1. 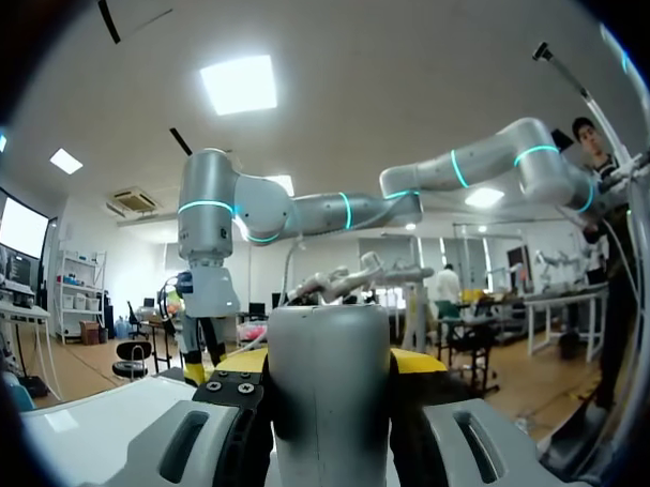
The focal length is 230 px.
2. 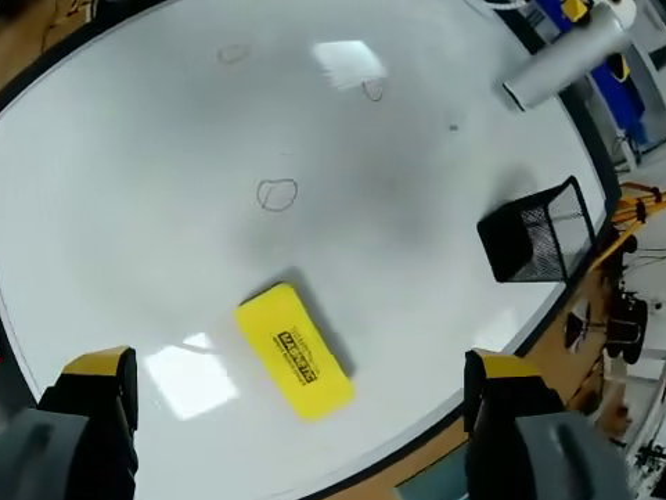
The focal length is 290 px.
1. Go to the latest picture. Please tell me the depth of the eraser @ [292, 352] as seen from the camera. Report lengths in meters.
About 0.21 m.
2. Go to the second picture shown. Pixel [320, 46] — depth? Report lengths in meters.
Close to 0.26 m.
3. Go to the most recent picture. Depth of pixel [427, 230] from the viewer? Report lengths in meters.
I'd estimate 0.27 m.
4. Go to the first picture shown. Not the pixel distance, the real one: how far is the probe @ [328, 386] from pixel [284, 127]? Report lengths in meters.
~2.42 m
